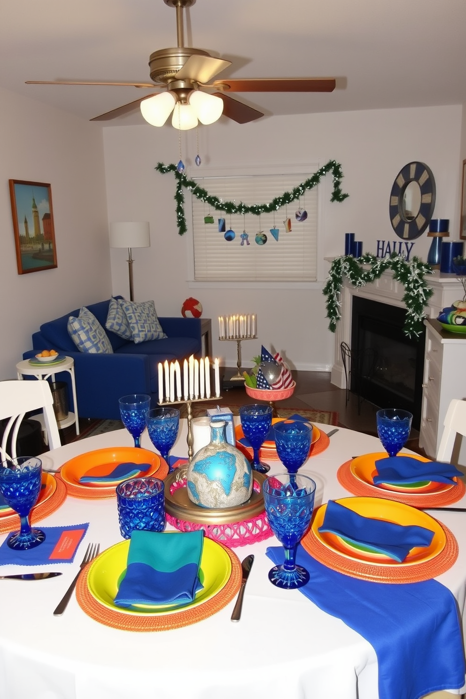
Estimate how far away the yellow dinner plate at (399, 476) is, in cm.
162.7
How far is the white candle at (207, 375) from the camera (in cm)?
158.6
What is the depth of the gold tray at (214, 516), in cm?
136.3
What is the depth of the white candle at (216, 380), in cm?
153.2
